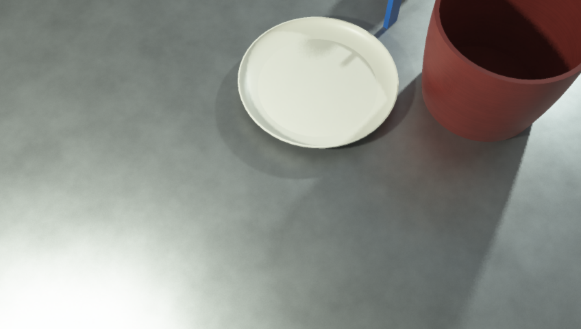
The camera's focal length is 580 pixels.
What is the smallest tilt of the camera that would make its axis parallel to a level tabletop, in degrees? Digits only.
62

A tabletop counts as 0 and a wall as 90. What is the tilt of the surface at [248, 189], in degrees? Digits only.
0

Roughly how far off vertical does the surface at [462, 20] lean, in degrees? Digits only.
7

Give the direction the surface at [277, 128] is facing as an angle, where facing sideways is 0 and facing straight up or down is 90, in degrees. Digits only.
68

